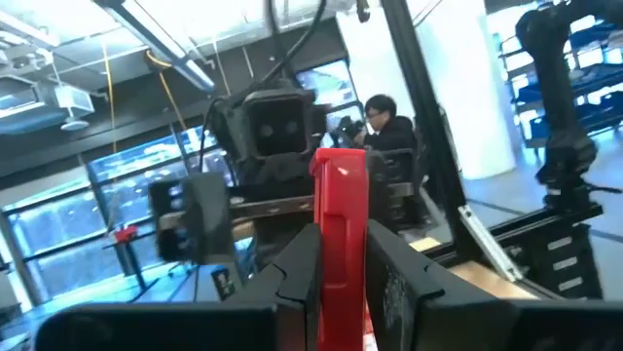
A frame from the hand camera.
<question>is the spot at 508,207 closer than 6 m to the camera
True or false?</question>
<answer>True</answer>
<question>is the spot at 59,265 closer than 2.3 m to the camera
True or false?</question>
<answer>False</answer>
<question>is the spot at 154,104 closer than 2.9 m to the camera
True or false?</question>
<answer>False</answer>
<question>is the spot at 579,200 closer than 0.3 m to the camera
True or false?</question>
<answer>False</answer>
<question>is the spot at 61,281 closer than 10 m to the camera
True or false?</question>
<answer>True</answer>
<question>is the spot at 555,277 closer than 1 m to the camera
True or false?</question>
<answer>True</answer>
